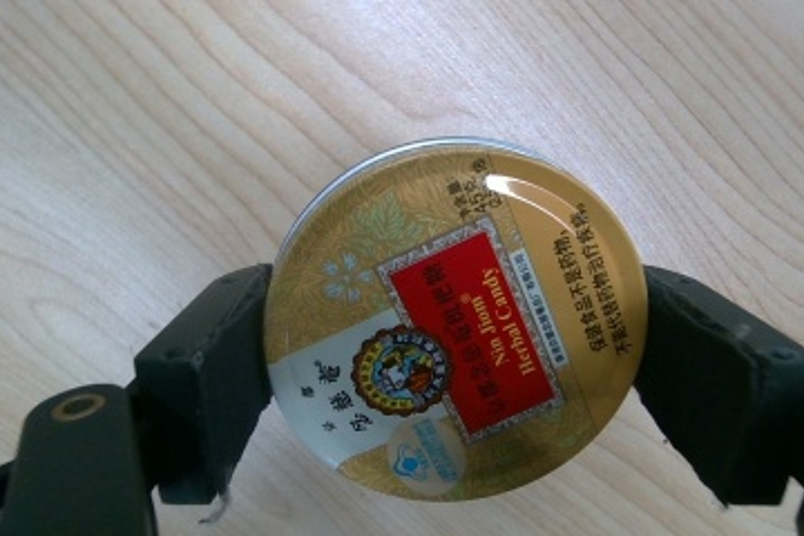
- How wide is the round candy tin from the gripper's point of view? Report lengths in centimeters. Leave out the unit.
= 6.0
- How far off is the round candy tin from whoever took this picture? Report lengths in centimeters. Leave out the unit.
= 7.3
